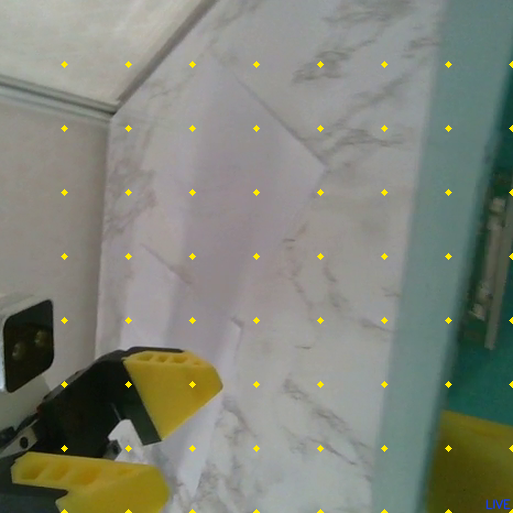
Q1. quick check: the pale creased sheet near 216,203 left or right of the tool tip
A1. right

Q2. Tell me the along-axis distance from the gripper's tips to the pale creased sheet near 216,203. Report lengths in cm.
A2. 40.6

